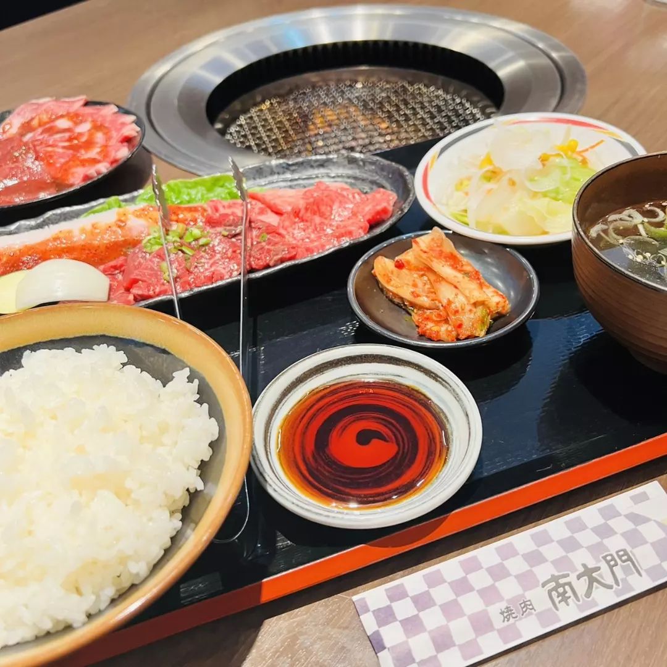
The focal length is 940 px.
The Euclidean distance from the built-in grill at (346, 82) to the onion slice at (60, 283) measures 0.354 meters.
The distance separating the white bowl with red rim at (481, 144) and the metal tongs at (242, 317) is roughly 0.206 meters.
The built-in grill appears at a camera distance of 0.767 meters.
